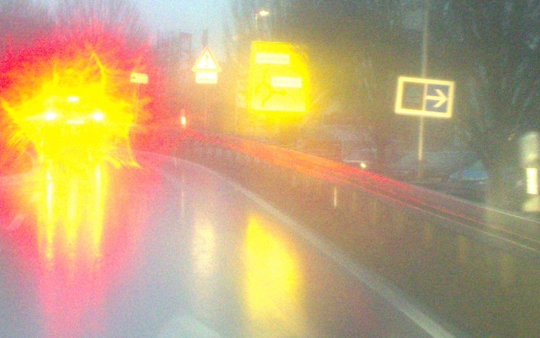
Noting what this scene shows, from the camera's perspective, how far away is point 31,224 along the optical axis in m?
33.3

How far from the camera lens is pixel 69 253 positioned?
33463mm

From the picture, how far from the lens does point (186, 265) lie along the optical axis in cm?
5356

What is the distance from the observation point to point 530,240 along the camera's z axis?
1290 centimetres

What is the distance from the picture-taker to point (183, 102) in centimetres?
5346

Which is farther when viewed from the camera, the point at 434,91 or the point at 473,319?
the point at 434,91

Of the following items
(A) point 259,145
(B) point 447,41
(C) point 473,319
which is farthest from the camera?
(A) point 259,145

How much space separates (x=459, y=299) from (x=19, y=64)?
19.3 m

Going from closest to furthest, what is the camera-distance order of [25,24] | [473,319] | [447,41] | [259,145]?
[473,319]
[447,41]
[25,24]
[259,145]

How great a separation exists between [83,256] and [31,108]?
9.14 ft

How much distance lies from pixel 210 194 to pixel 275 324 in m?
8.02

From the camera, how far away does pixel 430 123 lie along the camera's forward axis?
2456 cm

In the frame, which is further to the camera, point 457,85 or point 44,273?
point 44,273

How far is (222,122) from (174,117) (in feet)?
23.5

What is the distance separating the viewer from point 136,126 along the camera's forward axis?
5542cm

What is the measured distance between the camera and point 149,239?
64220 millimetres

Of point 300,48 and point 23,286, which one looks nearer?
point 23,286

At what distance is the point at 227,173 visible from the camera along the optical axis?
1834 inches

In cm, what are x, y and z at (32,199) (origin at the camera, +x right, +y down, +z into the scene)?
(-424, 54, 3331)

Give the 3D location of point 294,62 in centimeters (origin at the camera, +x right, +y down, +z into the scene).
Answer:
(61, -261, 4653)

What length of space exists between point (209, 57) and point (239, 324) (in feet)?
32.7

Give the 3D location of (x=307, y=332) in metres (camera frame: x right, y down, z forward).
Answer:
(0.94, 4.04, 46.66)

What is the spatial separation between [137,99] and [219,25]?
11180 mm
